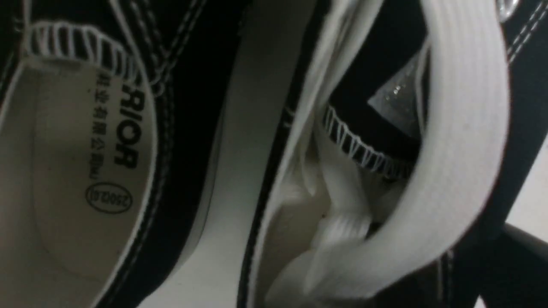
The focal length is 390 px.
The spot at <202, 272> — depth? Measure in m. Close to 0.161 m.
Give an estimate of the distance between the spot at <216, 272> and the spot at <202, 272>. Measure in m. About 0.006 m, straight-line.
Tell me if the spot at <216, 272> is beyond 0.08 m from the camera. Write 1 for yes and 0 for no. 1
